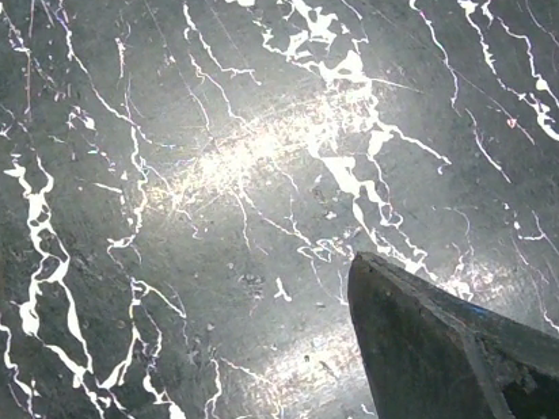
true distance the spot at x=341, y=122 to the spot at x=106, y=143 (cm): 15.2
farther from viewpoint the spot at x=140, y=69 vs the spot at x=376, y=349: spot at x=140, y=69
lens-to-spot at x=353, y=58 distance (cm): 39.4
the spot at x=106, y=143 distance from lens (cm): 36.9
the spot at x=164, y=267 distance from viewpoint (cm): 36.7
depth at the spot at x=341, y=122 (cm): 38.9
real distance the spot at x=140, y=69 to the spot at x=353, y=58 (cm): 14.0
